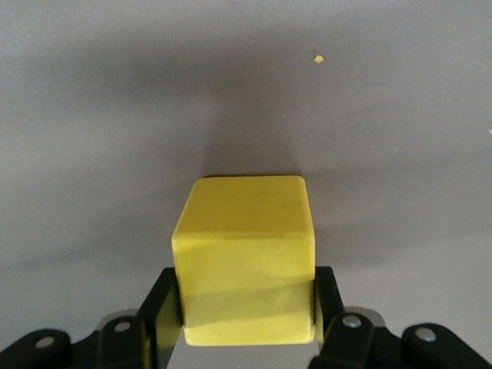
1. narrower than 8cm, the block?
Yep.
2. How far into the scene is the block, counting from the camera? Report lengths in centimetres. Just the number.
13.8
